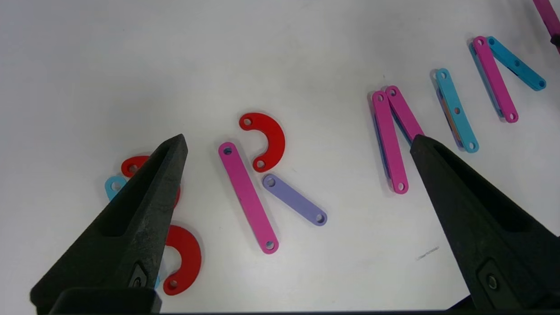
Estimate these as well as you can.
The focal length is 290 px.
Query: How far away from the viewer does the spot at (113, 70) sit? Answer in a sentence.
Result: Relative to the camera, the spot at (113, 70) sits at a depth of 12.3 in.
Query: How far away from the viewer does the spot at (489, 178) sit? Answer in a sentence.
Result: Relative to the camera, the spot at (489, 178) sits at a depth of 15.5 in.
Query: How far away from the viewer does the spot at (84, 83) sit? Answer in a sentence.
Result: Relative to the camera, the spot at (84, 83) sits at a depth of 12.0 in.
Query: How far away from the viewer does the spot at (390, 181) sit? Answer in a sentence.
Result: Relative to the camera, the spot at (390, 181) sits at a depth of 14.3 in.
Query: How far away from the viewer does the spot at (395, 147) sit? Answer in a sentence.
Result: Relative to the camera, the spot at (395, 147) sits at a depth of 14.1 in.
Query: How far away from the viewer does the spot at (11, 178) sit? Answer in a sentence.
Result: Relative to the camera, the spot at (11, 178) sits at a depth of 11.1 in.
